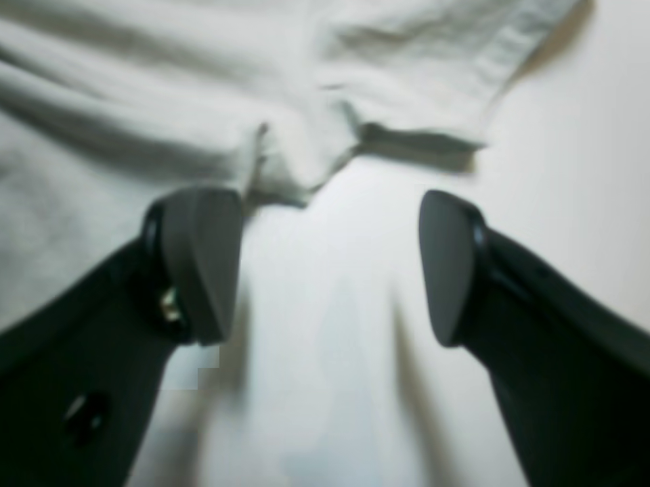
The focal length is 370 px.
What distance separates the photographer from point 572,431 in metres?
0.061

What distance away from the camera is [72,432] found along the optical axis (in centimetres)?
6.1

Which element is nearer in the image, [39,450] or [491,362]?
[39,450]

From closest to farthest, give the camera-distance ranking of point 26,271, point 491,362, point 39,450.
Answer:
point 39,450 → point 491,362 → point 26,271

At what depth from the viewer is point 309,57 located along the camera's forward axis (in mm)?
177

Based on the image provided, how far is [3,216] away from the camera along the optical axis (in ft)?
0.504

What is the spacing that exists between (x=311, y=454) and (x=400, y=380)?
49mm

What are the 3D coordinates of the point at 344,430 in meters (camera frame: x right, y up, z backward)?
(0.008, -0.080, -0.158)

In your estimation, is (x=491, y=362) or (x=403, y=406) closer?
(x=491, y=362)

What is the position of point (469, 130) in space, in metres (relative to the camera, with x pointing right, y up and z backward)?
(0.067, 0.053, -0.172)

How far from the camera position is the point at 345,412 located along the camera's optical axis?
0.159m

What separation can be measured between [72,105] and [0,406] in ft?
0.475

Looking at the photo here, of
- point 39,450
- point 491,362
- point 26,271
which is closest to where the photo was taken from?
point 39,450

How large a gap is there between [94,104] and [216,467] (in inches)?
6.26

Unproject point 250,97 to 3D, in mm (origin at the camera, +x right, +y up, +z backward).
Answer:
(-34, 68, -172)

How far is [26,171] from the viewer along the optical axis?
15.7 cm

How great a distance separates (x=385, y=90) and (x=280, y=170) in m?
0.065

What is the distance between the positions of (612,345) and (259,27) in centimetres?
18.5

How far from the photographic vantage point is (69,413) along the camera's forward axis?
0.199 feet

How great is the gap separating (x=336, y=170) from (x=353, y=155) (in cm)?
1.1

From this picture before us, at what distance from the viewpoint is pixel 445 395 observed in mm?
163

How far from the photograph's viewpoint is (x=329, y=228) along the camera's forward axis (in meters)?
0.166

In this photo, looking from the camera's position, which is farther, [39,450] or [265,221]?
[265,221]
